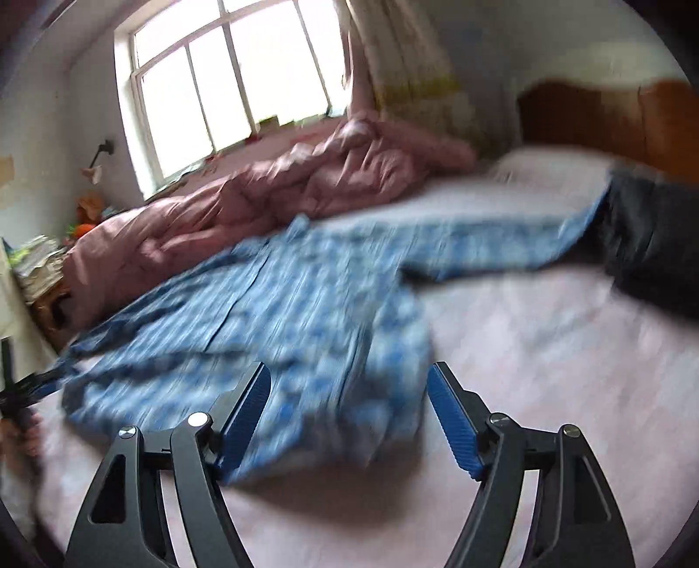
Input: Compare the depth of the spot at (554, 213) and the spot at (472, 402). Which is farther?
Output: the spot at (554, 213)
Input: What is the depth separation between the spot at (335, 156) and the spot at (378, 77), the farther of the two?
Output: about 0.123 meters
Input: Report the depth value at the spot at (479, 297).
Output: about 0.260 meters
